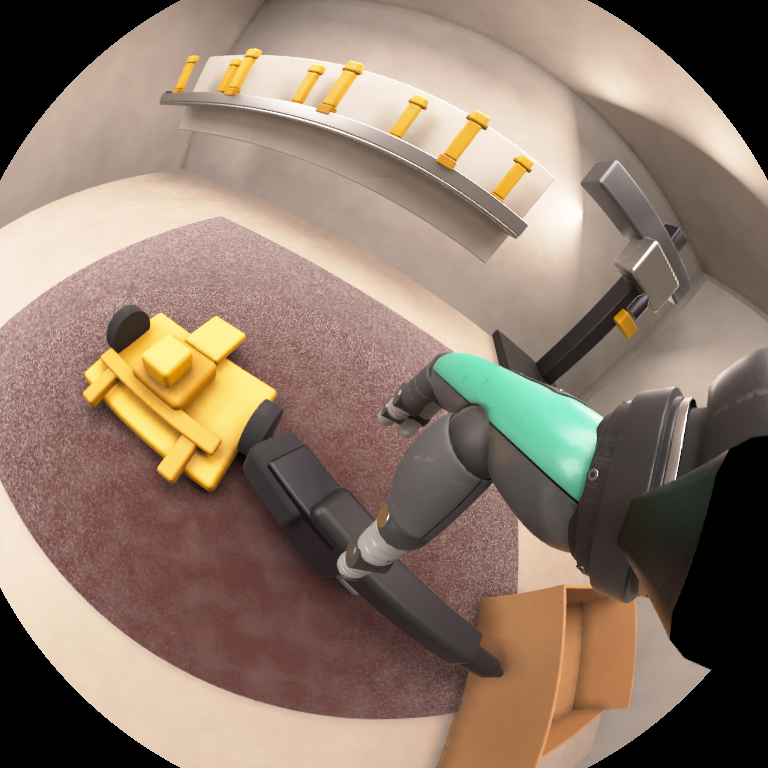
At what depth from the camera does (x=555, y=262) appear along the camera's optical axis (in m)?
1.531

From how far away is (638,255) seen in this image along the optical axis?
623 millimetres

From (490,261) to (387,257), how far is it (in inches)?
30.89

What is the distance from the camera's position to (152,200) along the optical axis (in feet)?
1.946

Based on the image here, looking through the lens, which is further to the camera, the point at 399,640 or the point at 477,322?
the point at 477,322

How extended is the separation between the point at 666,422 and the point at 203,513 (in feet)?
1.340

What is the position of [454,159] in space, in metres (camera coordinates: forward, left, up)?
(0.612, -0.230, 0.732)

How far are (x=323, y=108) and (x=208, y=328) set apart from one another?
0.908 metres

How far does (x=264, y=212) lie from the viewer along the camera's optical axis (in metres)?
0.937

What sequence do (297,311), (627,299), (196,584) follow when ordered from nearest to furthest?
(196,584) < (297,311) < (627,299)

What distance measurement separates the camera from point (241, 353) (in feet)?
1.465

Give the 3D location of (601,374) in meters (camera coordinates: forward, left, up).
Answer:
(1.945, -2.128, 0.093)

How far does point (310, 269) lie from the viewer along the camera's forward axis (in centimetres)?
76.9

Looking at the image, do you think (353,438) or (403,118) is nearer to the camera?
(353,438)

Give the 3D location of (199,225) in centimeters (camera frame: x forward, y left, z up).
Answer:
(62.8, 63.6, 54.6)

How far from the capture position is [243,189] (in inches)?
64.39

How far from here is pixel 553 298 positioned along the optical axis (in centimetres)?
170.5

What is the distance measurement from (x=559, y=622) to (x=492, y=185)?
1332 millimetres

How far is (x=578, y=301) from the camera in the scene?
1.644m

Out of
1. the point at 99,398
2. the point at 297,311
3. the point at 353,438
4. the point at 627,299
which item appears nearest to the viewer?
the point at 99,398

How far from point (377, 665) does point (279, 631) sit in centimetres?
15.1

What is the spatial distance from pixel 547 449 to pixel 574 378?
2687mm

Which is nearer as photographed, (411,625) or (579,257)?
(411,625)
